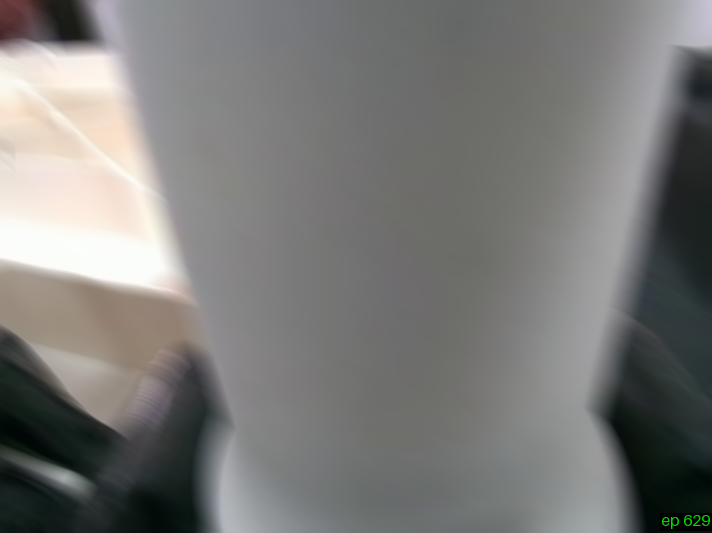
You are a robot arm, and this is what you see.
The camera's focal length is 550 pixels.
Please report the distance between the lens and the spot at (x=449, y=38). It's roughly 46 mm from the lens.
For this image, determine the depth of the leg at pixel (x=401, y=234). Roughly 54 mm from the viewpoint.
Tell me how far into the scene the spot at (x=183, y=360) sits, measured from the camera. The spot at (x=183, y=360) sits about 73 mm away.
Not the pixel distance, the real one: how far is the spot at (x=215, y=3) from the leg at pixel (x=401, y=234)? I get 26 mm.
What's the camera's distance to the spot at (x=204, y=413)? 65 mm from the camera.
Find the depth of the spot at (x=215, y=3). The depth is 47 mm.
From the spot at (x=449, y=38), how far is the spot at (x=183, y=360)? I'd say 52 mm.
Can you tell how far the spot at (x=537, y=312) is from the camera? The spot at (x=537, y=312) sits about 61 mm away.
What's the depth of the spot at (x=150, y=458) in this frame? Around 59 mm.
